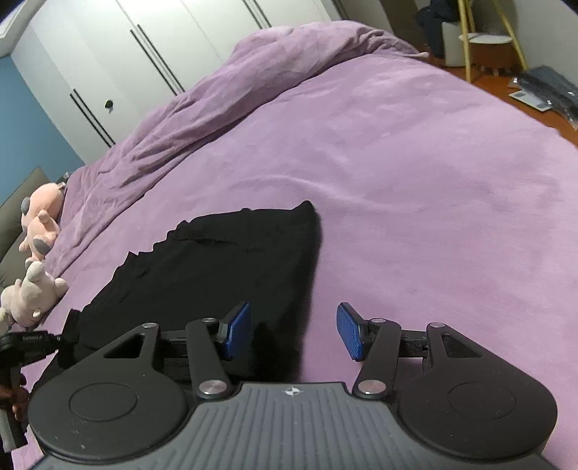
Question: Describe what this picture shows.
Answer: An open black gripper with blue fingertips is near a folded black cloth on a bed with a lavender cover, with plush toys at the left and white cabinets behind.

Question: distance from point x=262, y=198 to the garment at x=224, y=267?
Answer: ~10.0 cm

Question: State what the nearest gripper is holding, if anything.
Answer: Nothing gripped; its jaws are open

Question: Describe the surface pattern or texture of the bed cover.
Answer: It is plain, without a printed pattern, and has soft wrinkles and folds.

